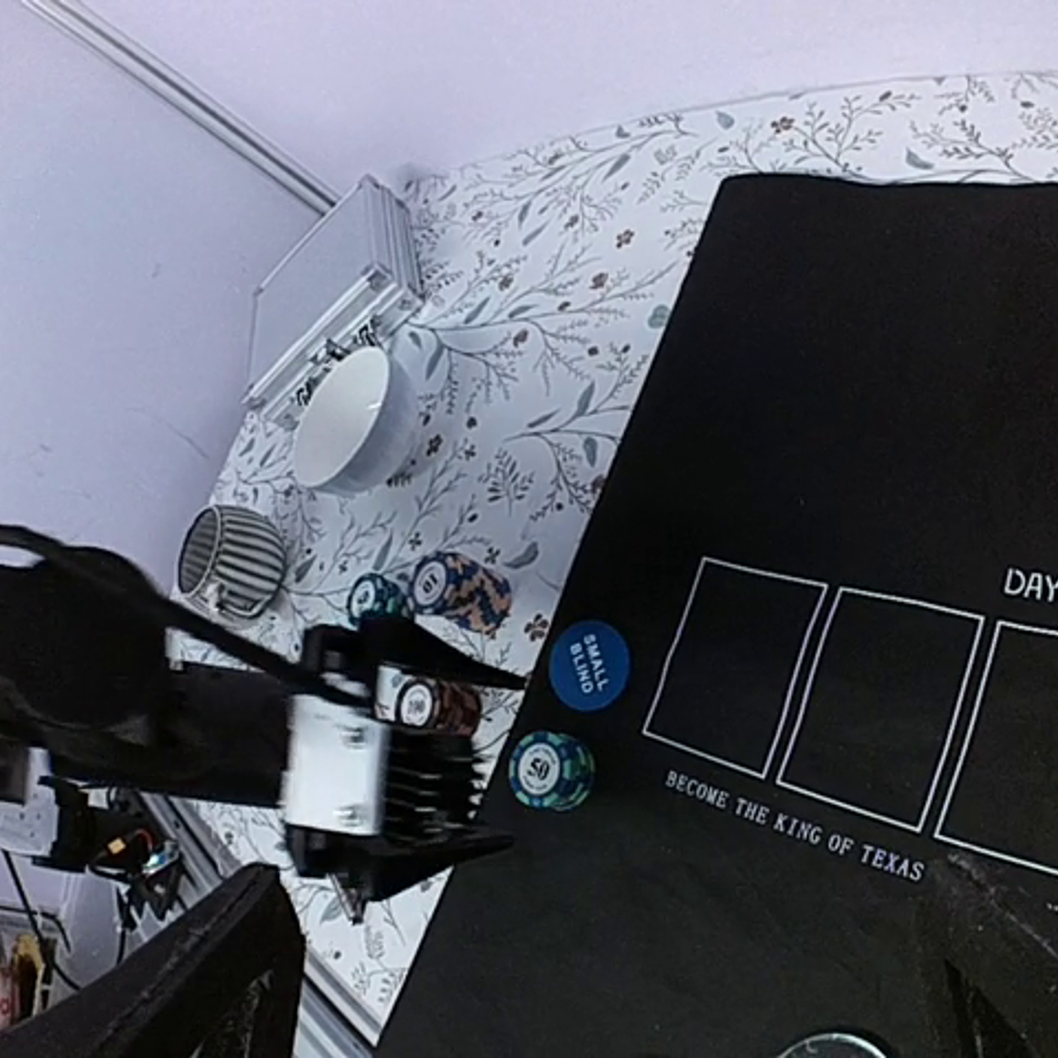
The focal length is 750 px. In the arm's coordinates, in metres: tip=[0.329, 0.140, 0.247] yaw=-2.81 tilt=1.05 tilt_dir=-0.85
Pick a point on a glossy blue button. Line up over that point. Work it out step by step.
Glossy blue button: at (591, 651)
Where the gripper would land: (925, 871)
Error right in the picture: about -0.156 m
Error up in the picture: about 0.129 m
Picture right, in the arm's axes = (cos(yaw), sin(yaw)) = (cos(-2.81), sin(-2.81)) = (-0.946, -0.326)
Picture up, in the arm's axes = (-sin(yaw), cos(yaw)) = (0.326, -0.946)
Move = error right * picture right + error up * picture up = -0.156 * (-0.946, -0.326) + 0.129 * (0.326, -0.946) = (0.190, -0.071) m
Goal = tip + move = (0.329, 0.140) + (0.190, -0.071) = (0.519, 0.069) m
Distance to move = sqrt(0.190^2 + (-0.071)^2) = 0.203 m
Lined up before moving (within 0.02 m)? 0.203 >= 0.02, so no
